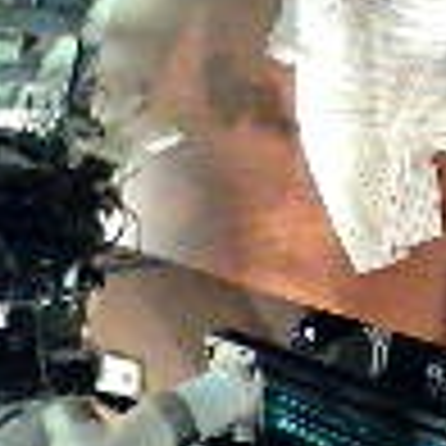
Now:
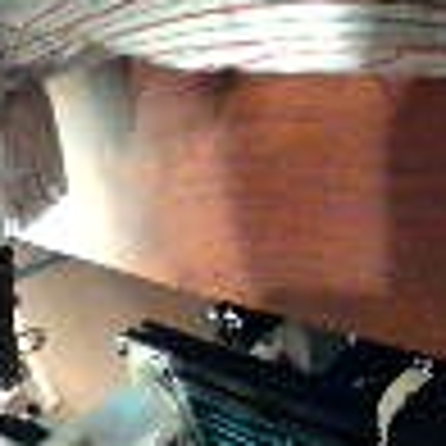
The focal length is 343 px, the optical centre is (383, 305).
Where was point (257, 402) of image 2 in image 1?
[321, 389]
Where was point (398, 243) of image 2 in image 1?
[439, 294]
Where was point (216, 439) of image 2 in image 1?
[275, 419]
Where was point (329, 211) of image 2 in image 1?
[410, 276]
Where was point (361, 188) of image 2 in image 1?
[426, 269]
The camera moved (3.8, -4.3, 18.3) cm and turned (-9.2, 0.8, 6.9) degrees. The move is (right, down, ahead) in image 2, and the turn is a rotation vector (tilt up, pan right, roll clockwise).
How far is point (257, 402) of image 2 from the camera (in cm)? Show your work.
Same point in image 1: (321, 389)
Lens distortion: too large to triangulate
Estimated depth ≈ 33.0 cm
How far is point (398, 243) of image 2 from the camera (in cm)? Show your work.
Same point in image 1: (439, 294)
Lens distortion: small
Corrected for the turn = (439, 294) rotated by (9.2, -0.8, -6.9) degrees = (430, 232)
Disparity in x = 430 − 398 = 32 px
Pixels from centre = 430 − 383 = 47 px
Depth = (focal length × move right − pixels from centre × move ahead) / disparity = (343 × 3.8 − 47 × 18.3) / 32 = (1303.4 − 860.1) / 32 = 443.3 / 32 = 13.9 cm
